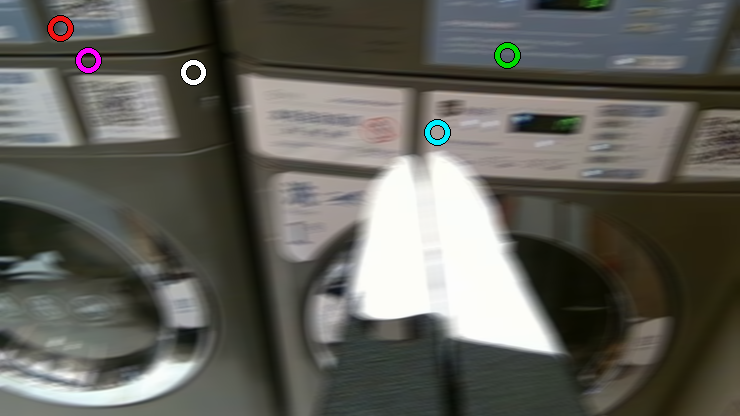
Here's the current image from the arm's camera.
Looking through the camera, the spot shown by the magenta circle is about 0.604 meters away.
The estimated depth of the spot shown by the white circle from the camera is 0.628 meters.
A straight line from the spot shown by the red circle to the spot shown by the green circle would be 0.476 meters long.
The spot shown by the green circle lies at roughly 0.526 meters from the camera.
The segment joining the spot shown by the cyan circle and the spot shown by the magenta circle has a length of 0.401 meters.
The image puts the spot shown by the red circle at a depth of 0.579 meters.
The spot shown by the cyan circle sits 0.593 meters from the camera.
